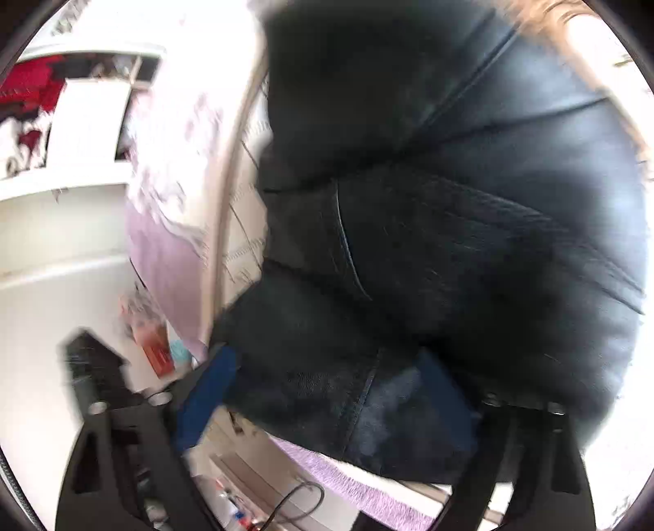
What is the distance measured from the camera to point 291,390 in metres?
0.126

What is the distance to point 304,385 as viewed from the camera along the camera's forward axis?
12.4 cm

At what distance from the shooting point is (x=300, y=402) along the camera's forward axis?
0.123 meters

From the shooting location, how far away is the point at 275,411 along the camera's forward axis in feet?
0.411
